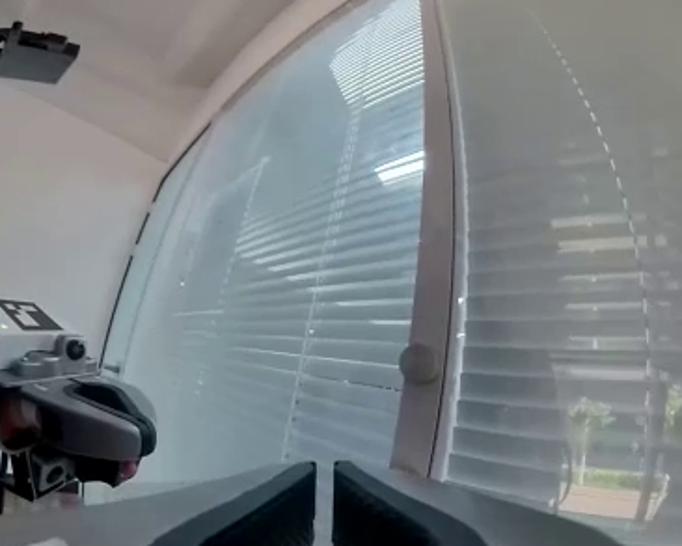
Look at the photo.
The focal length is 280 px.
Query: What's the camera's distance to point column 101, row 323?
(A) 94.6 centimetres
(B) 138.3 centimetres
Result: (B) 138.3 centimetres
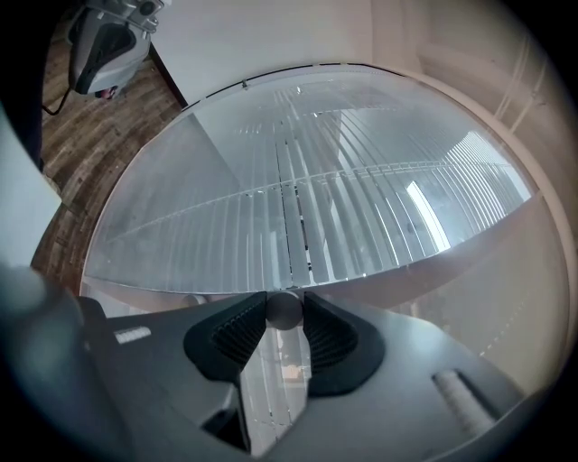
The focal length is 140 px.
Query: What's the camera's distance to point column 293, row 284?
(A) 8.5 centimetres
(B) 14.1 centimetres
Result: (B) 14.1 centimetres
